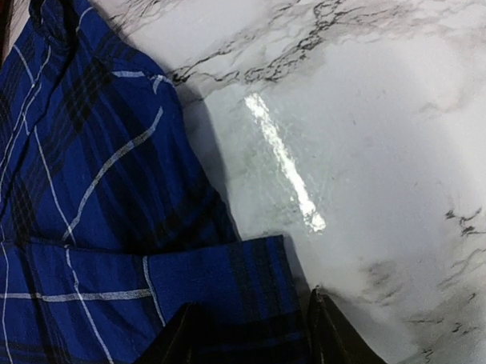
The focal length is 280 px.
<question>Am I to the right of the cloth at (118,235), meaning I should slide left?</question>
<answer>yep</answer>
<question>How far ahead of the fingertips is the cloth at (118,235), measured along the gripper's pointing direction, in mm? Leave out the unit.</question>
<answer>23</answer>
